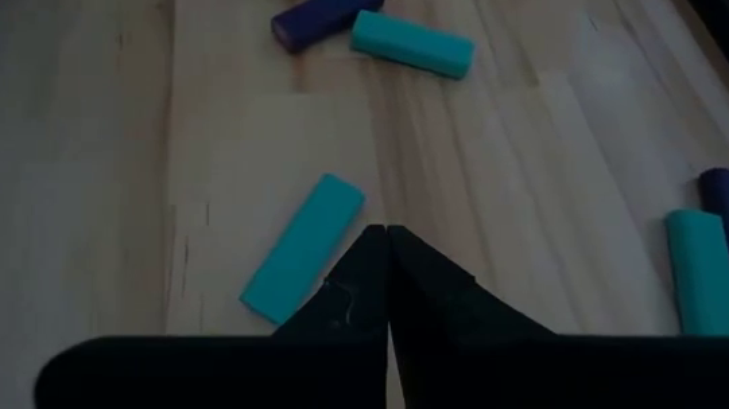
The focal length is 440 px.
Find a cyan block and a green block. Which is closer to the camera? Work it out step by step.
Cyan block: at (388, 38), depth ≈ 27.0 cm
Green block: at (709, 300), depth ≈ 21.4 cm
Compare the depths: 21.4 < 27.0
Closer to the camera: green block
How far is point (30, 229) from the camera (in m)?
0.210
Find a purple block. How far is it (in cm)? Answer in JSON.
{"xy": [322, 16], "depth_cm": 27.2}
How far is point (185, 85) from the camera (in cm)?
25.5
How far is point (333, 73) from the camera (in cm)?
27.0
